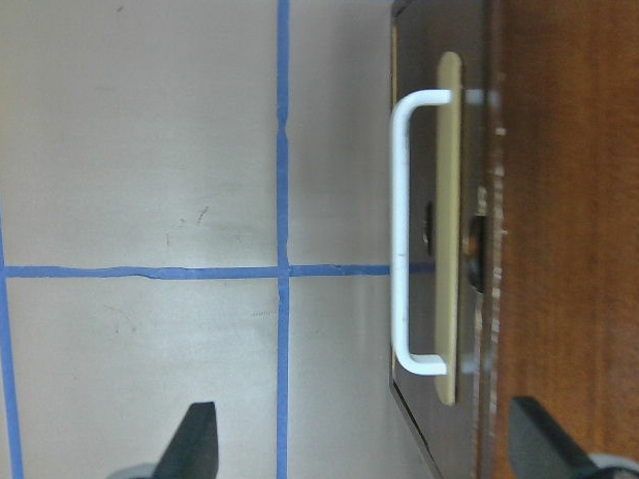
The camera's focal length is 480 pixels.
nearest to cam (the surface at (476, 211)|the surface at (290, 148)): the surface at (476, 211)
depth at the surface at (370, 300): 0.45 metres
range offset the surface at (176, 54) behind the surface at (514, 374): 0.16 metres
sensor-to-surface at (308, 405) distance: 0.46 metres
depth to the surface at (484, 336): 0.24 metres
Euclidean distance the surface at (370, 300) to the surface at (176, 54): 0.27 metres
